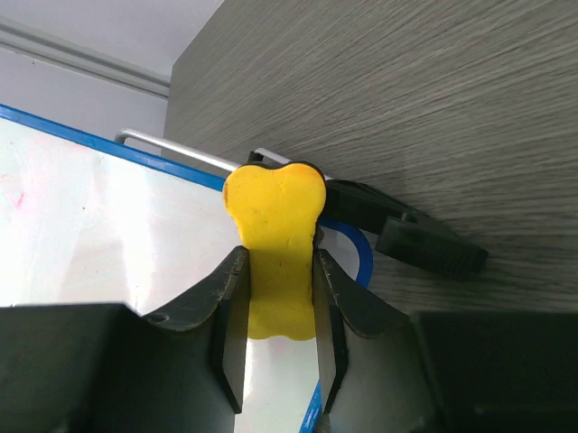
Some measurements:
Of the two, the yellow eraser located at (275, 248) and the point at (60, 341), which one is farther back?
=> The farther one is the yellow eraser located at (275, 248).
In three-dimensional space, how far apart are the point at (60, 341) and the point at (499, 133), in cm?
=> Around 14.4 centimetres, point to point.
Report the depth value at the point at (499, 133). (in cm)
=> The camera is 12.9 centimetres from the point at (499, 133).
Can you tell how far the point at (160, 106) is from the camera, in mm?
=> 595 millimetres, roughly.
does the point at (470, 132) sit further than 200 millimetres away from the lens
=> no
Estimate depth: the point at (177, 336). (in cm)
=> The depth is 4.4 centimetres.
